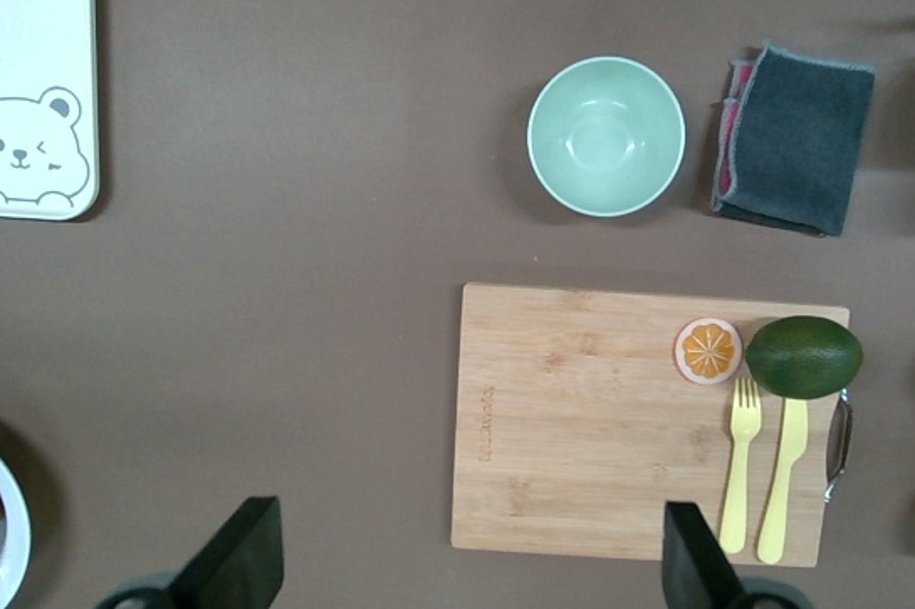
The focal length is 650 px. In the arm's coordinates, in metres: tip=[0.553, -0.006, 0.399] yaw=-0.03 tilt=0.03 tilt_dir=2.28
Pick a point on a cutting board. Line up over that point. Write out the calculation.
Cutting board: at (581, 425)
Spot straight below the gripper: (512, 307)
Gap right in the image: about 0.058 m
Gap up in the image: about -0.102 m
Image right, in the arm's axes = (cos(yaw), sin(yaw)) = (cos(-0.03), sin(-0.03)) = (1.000, -0.030)
Image up, in the arm's axes = (-sin(yaw), cos(yaw)) = (0.030, 1.000)
Move = gap right * image right + gap up * image up = 0.058 * (1.000, -0.030) + (-0.102) * (0.030, 1.000) = (0.055, -0.104) m
Target = tip + move = (0.553, -0.006) + (0.055, -0.104) = (0.608, -0.110) m
Distance to move = sqrt(0.055^2 + (-0.104)^2) = 0.118 m
Lined up to begin with (within 0.02 m)? 0.118 >= 0.02, so no
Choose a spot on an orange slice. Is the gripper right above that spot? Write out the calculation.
Orange slice: at (709, 344)
Spot straight below the gripper: (512, 307)
Gap right in the image: about 0.165 m
Gap up in the image: about -0.032 m
Image right, in the arm's axes = (cos(yaw), sin(yaw)) = (cos(-0.03), sin(-0.03)) = (1.000, -0.030)
Image up, in the arm's axes = (-sin(yaw), cos(yaw)) = (0.030, 1.000)
Move = gap right * image right + gap up * image up = 0.165 * (1.000, -0.030) + (-0.032) * (0.030, 1.000) = (0.164, -0.037) m
Target = tip + move = (0.553, -0.006) + (0.164, -0.037) = (0.717, -0.043) m
Distance to move = sqrt(0.164^2 + (-0.037)^2) = 0.168 m
Lined up (within 0.02 m)? 0.168 >= 0.02, so no
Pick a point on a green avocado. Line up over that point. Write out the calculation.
Green avocado: at (803, 354)
Spot straight below the gripper: (512, 307)
Gap right in the image: about 0.223 m
Gap up in the image: about -0.029 m
Image right, in the arm's axes = (cos(yaw), sin(yaw)) = (cos(-0.03), sin(-0.03)) = (1.000, -0.030)
Image up, in the arm's axes = (-sin(yaw), cos(yaw)) = (0.030, 1.000)
Move = gap right * image right + gap up * image up = 0.223 * (1.000, -0.030) + (-0.029) * (0.030, 1.000) = (0.222, -0.036) m
Target = tip + move = (0.553, -0.006) + (0.222, -0.036) = (0.775, -0.042) m
Distance to move = sqrt(0.222^2 + (-0.036)^2) = 0.225 m
Lined up to begin with (within 0.02 m)? 0.225 >= 0.02, so no
